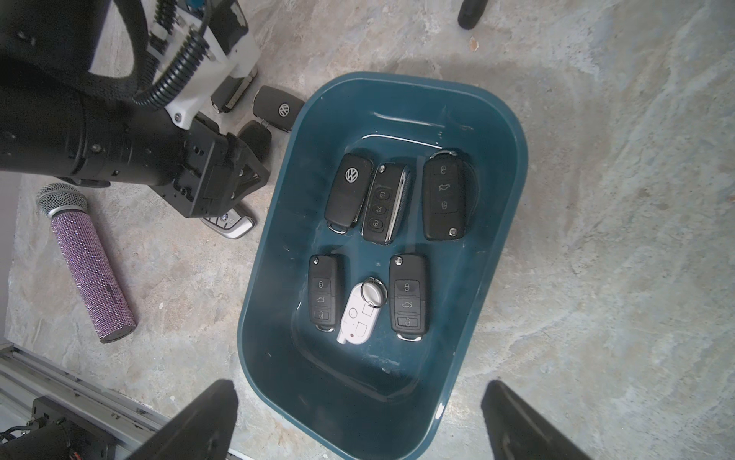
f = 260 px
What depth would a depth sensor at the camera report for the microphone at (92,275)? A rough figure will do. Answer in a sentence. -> It's about 36 cm away.
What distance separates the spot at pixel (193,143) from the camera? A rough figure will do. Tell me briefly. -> Close to 20 cm.
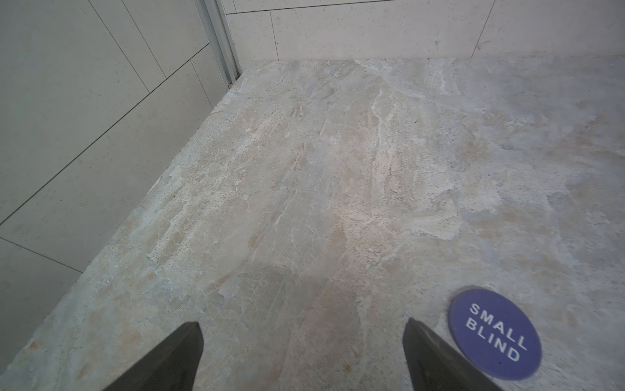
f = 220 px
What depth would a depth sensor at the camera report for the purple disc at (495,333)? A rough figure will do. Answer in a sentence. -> It's about 13 cm away.
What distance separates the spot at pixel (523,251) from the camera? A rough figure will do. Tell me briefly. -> Close to 16 cm.
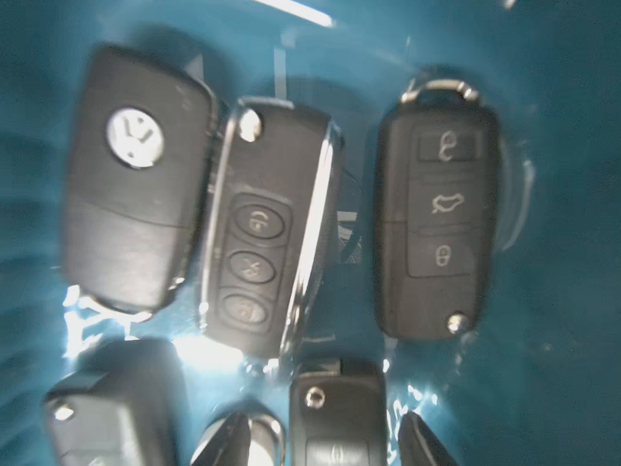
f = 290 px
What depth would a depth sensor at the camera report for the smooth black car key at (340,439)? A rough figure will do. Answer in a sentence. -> It's about 10 cm away.
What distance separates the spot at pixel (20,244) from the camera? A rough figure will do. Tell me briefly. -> Close to 9 cm.
